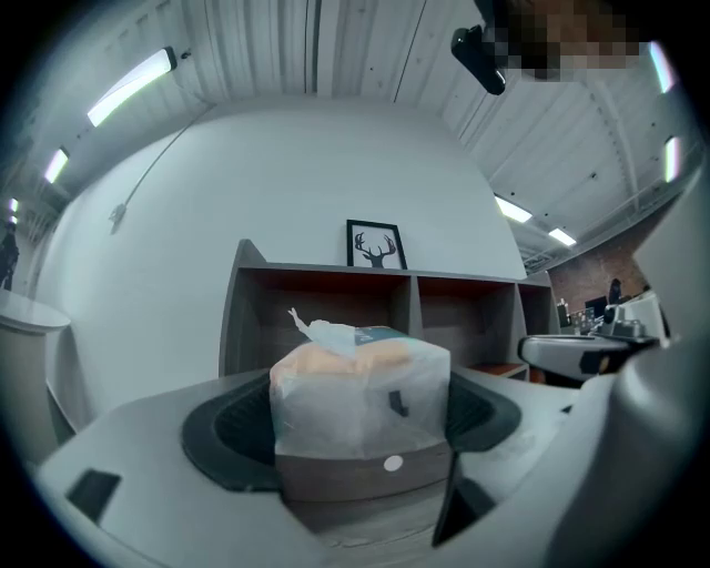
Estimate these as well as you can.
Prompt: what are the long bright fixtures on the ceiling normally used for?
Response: lighting up the room

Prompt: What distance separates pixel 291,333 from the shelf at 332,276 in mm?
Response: It comes to 170 mm.

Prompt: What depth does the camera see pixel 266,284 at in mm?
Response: About 327 mm from the camera.

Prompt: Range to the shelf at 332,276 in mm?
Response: Roughly 293 mm from the viewpoint.

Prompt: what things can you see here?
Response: there's a plastic-wrapped package, a grey shelf unit, a framed deer picture, ceiling lights and parts of a gripper.

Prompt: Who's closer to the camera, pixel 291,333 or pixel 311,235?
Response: That would be pixel 291,333.

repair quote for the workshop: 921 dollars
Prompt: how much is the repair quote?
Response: the repair quote is 921 dollars.

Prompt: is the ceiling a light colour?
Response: yes, the ceiling is whitish.

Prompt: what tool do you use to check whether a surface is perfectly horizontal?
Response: a spirit level

